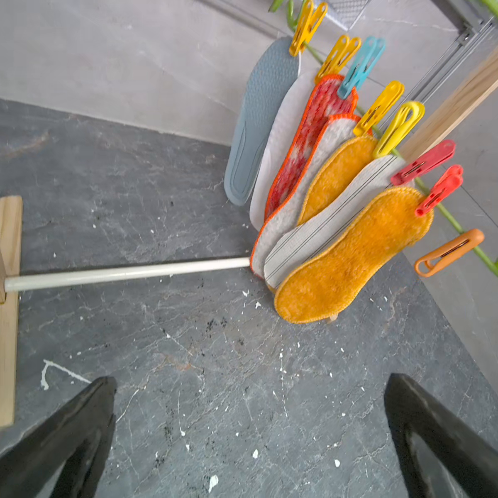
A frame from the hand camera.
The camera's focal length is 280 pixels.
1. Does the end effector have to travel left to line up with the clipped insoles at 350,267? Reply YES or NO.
NO
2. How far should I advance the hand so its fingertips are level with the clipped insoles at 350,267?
207mm
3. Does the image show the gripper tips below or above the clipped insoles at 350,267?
below
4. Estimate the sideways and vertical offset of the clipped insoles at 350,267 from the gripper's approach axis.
112mm right / 82mm down
